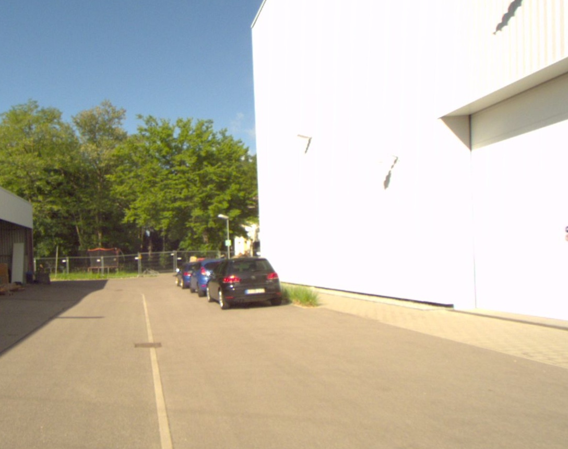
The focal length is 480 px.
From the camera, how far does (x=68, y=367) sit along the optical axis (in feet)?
22.0

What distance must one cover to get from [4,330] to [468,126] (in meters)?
11.6

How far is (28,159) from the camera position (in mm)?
35514

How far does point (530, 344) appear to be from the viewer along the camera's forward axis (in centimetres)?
897

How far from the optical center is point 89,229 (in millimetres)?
53440

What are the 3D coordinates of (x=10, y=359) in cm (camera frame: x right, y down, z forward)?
(-447, 222, 684)

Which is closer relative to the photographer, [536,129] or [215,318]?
[536,129]

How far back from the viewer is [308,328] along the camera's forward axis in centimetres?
1074

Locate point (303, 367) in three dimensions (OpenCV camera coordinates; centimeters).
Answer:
(21, 211, 731)

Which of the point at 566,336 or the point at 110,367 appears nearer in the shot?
the point at 110,367

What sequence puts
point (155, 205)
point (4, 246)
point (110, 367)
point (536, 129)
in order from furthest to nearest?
point (155, 205)
point (4, 246)
point (536, 129)
point (110, 367)

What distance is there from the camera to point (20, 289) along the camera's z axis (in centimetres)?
2160

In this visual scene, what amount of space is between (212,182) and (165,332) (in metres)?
33.8

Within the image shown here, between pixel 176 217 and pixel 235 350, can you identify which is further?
pixel 176 217

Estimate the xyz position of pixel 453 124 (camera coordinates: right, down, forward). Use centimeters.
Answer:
(346, -217, 1257)

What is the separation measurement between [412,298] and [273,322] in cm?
384

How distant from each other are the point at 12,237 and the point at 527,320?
29416 millimetres

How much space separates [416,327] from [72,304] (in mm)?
11584

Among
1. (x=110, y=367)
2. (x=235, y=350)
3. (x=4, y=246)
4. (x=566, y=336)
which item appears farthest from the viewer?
(x=4, y=246)

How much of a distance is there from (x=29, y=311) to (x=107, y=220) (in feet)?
138

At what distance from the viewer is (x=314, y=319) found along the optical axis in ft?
39.7

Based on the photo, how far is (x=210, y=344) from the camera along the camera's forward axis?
9258mm

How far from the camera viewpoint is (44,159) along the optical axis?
133 ft
